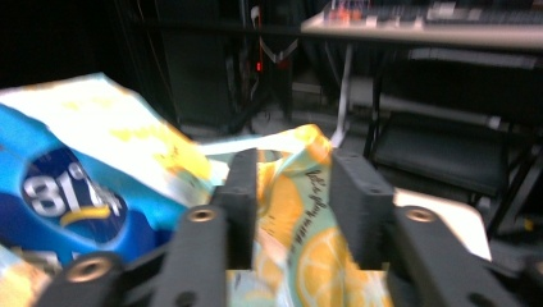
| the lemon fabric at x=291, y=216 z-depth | 5.5 inches. |
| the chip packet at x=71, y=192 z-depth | 6.1 inches. |
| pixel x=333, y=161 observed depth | 3.8 inches. |
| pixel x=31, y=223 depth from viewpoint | 6.3 inches. |
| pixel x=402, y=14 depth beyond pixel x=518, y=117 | 20.6 inches. |
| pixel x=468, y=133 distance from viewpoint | 37.9 inches. |
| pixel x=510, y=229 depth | 42.0 inches. |
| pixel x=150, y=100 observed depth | 59.9 inches. |
